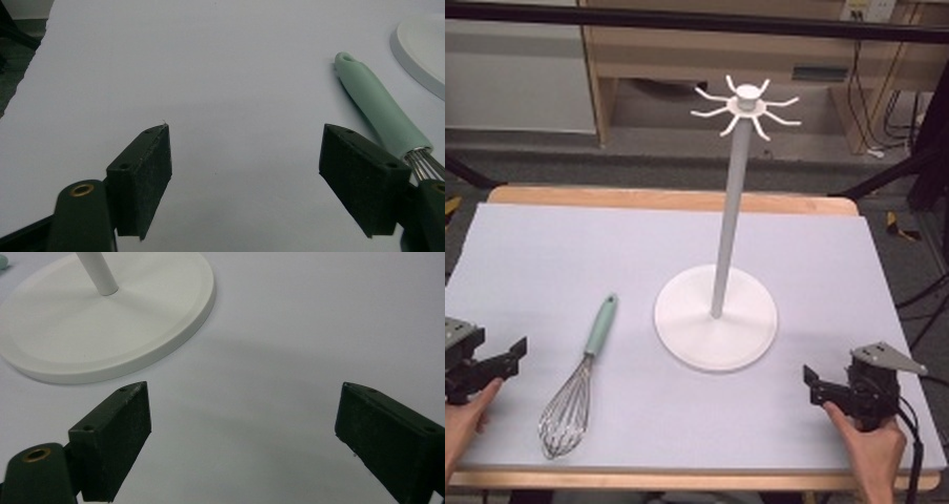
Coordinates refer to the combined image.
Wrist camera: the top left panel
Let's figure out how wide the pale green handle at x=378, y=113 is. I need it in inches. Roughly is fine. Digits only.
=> 1
